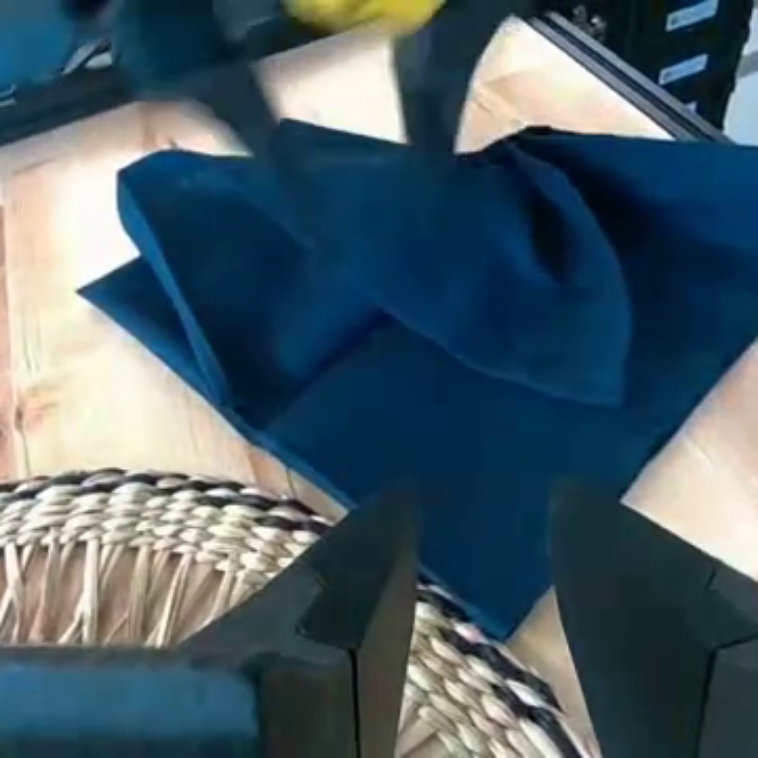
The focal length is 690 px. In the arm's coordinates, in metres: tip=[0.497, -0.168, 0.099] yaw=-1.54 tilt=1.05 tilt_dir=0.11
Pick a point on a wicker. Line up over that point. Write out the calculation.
Wicker: at (443, 670)
Going straight down, the gripper lands at: (507, 688)
Gap right in the image ≈ -0.018 m
Gap up in the image ≈ 0.005 m
Image right, in the arm's axes = (cos(yaw), sin(yaw)) = (cos(-1.54), sin(-1.54)) = (0.031, -1.000)
Image up, in the arm's axes = (-sin(yaw), cos(yaw)) = (1.000, 0.031)
Move = gap right · image right + gap up · image up = -0.018 · (0.031, -1.000) + 0.005 · (1.000, 0.031) = (0.004, 0.018) m
New position = tip + move = (0.497, -0.168) + (0.004, 0.018) = (0.501, -0.150) m
Distance to move = √(0.004² + 0.018²) = 0.018 m
Lined up to begin with (within 0.02 m)? 0.018 < 0.02, so yes
